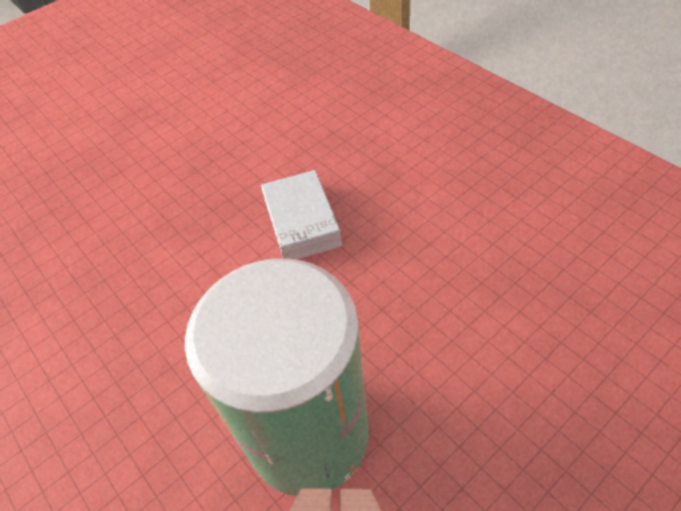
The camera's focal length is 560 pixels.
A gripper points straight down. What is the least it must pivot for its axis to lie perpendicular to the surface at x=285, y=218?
approximately 0 deg
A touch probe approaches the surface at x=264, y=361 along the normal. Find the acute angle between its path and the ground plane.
approximately 90 deg
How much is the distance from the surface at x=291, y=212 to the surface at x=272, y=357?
approximately 194 millimetres
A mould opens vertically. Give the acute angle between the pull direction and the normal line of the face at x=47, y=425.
approximately 0 deg
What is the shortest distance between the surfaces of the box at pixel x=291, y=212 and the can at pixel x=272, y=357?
approximately 87 millimetres
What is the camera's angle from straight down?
approximately 38 deg
